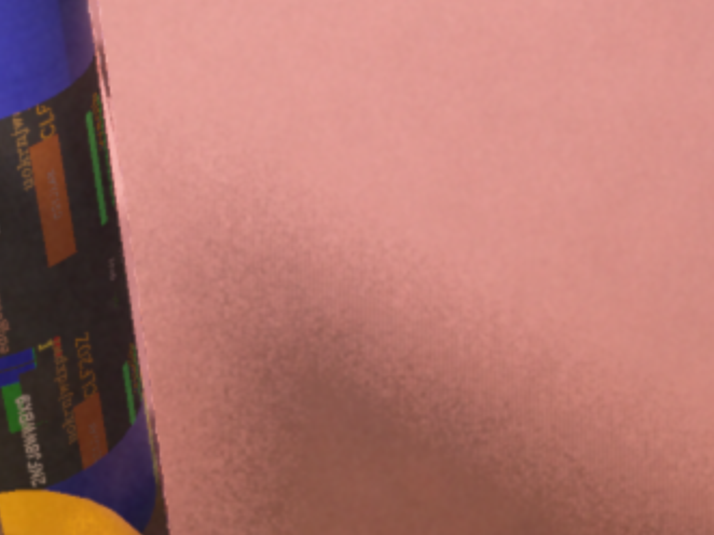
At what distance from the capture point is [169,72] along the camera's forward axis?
0.319m

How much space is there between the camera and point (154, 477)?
1.538 ft

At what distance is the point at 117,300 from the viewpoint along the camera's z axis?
41.6 cm

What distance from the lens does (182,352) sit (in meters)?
0.359

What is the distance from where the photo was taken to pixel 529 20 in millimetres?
333

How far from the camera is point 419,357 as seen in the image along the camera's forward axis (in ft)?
1.234

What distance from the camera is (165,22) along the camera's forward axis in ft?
1.027

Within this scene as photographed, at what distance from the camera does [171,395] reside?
365 millimetres
